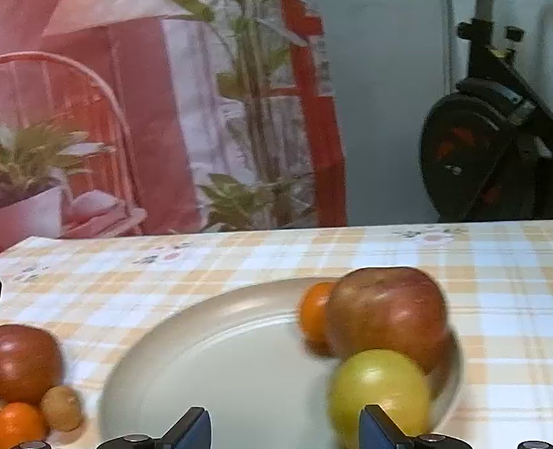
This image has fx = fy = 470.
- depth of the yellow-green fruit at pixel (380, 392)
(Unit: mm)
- 176 mm
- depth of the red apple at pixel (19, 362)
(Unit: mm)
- 242 mm
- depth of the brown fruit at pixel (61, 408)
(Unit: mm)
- 237 mm
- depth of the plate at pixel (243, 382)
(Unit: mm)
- 259 mm
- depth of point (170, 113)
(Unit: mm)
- 860 mm
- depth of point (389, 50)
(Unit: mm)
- 1487 mm
